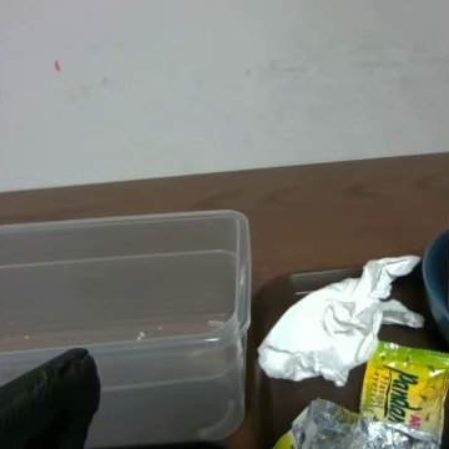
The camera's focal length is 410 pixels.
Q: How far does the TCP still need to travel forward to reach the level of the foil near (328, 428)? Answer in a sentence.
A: Only counting the approach direction, the foil near (328, 428) is forward of the fingertip plane by 0.073 m.
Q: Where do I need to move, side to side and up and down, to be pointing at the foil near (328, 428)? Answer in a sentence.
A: In the plane normal to the approach direction, the tool must move to align with the foil near (328, 428) by 0.023 m to the right and 0.117 m down.
